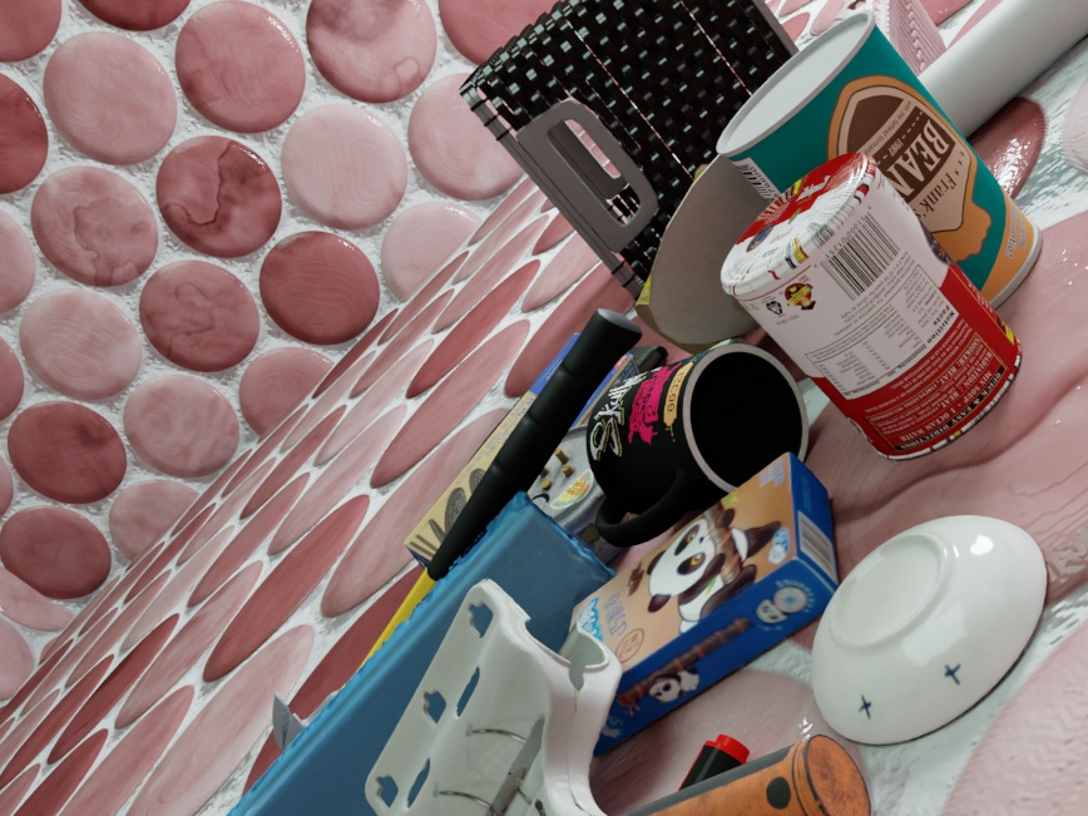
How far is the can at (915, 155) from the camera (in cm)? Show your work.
Endpoints: (801, 49), (1000, 305)
True size ≈ 16.8 cm
Apparent size = √((1000 - 801)² + (305 - 49)²) = 324 px
Focal length ≈ 1150 px
Distance = focal length × true size / apparent size = 1150 × 16.8 / 324 = 59.6 cm
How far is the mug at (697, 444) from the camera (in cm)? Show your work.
Endpoints: (596, 522), (805, 406)
True size ≈ 13.0 cm
Apparent size = √((805 - 596)² + (522 - 406)²) = 239 px
Distance = focal length × true size / apparent size = 1150 × 13.0 / 239 = 62.6 cm
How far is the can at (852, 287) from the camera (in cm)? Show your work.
Endpoints: (774, 200), (972, 427)
True size ≈ 14.0 cm
Apparent size = √((972 - 774)² + (427 - 200)²) = 301 px
Distance = focal length × true size / apparent size = 1150 × 14.0 / 301 = 53.5 cm
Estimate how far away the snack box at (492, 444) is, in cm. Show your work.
Endpoints: (624, 351), (419, 563)
True size ≈ 21.0 cm
Apparent size = √((624 - 419)² + (563 - 351)²) = 295 px
Distance = focal length × true size / apparent size = 1150 × 21.0 / 295 = 81.9 cm
